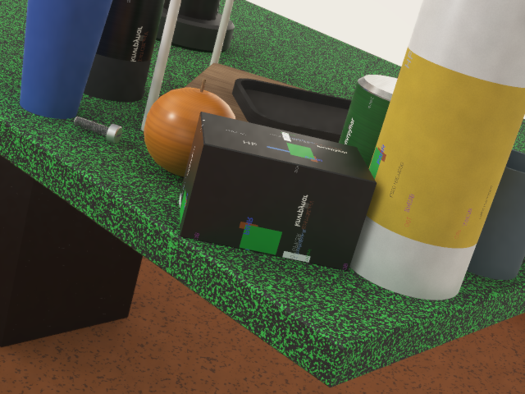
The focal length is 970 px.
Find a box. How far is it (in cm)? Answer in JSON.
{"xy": [274, 192], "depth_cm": 64.4}
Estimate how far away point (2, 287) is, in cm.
216.6
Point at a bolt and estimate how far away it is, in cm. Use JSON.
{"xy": [109, 133], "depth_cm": 78.2}
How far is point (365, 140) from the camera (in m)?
0.730
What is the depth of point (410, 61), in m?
0.636
